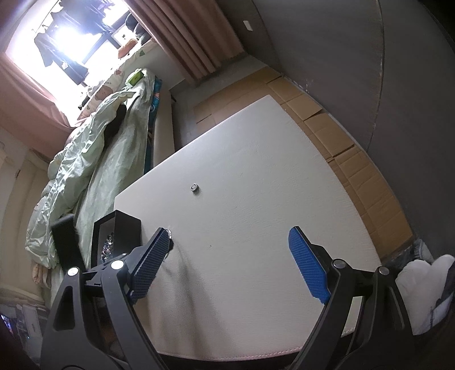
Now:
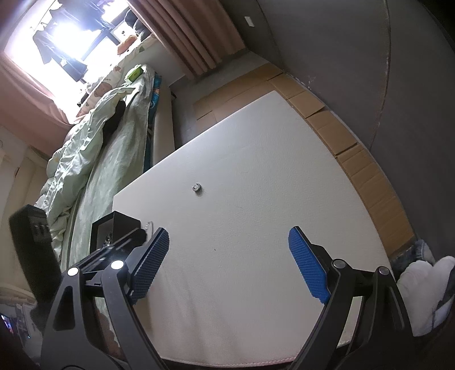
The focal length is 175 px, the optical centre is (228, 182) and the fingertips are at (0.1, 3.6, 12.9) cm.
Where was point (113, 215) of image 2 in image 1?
[115, 214]
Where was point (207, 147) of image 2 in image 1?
[204, 150]
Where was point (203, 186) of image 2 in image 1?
[200, 187]
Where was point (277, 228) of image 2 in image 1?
[276, 228]
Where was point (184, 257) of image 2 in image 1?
[183, 256]
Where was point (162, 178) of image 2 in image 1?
[161, 179]
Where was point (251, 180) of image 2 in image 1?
[246, 181]
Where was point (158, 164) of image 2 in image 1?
[158, 166]
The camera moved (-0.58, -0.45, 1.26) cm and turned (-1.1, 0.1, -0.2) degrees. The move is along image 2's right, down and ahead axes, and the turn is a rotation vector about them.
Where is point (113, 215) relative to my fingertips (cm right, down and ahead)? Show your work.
Match in image 1: (115, 214)
Lens distortion: too large to triangulate
Estimated depth ≈ 24.3 cm
Right of the camera ≈ -19.1 cm
Down from the camera ≈ 5.5 cm
From the fingertips = (right, down, depth) − fingertips = (-19.1, 5.5, 24.3) − (0.1, 3.6, 12.9) = (-19.2, 1.9, 11.4) cm
Would the fingertips close on that exact spot? no
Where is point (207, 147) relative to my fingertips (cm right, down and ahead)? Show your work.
Match in image 1: (204, 150)
Lens distortion: small
With the camera's turn undone = (204, 150) rotated by (1.1, -0.1, 0.2) degrees = (204, 146)
Parallax in x = 204 − 207 = -3 px, too small to triangulate
Estimated depth ≈ 29.0 cm
Right of the camera = (x − centre x) × depth / focal length = (207 − 228) × 29.0 / 175 = -3.5 cm
Down from the camera = (y − centre y) × depth / focal length = (147 − 182) × 29.0 / 175 = -5.8 cm
From the fingertips = (right, down, depth) − fingertips = (-3.5, -5.8, 29.0) − (0.1, 3.6, 12.9) = (-3.6, -9.4, 16.1) cm
Would the fingertips close on that exact spot? no
